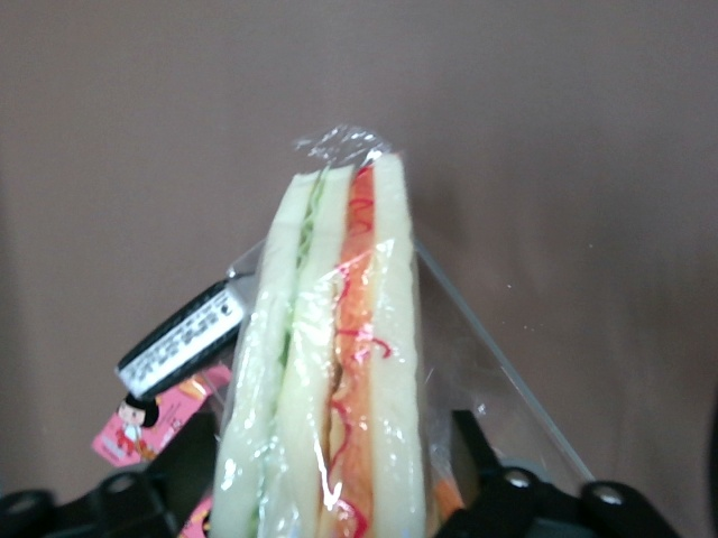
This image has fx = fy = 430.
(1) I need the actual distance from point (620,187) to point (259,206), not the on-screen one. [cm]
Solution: 27.0 centimeters
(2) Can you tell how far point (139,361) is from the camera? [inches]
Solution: 8.4 inches
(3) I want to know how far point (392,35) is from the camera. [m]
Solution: 0.319 meters
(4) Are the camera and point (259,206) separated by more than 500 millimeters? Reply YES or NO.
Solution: NO
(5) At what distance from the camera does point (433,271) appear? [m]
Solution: 0.329 meters
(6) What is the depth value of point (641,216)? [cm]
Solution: 30.7 centimeters
